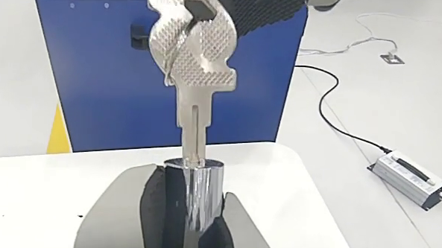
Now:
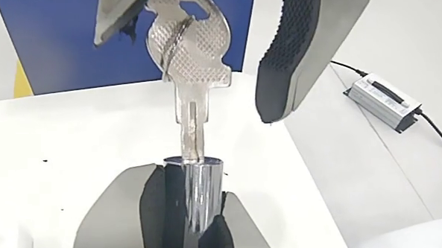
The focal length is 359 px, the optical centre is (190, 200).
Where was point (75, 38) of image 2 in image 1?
[122, 101]
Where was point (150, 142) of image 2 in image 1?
hidden
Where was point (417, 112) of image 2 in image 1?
out of view
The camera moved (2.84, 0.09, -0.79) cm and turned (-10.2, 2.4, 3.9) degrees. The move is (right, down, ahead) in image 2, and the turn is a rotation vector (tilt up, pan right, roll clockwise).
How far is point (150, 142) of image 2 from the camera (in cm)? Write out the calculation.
In image 1: hidden, so can't triangulate
Depth by eye: about 53.0 cm
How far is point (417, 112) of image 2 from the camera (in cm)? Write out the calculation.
In image 1: out of view, so can't triangulate
Depth by eye: about 141.4 cm
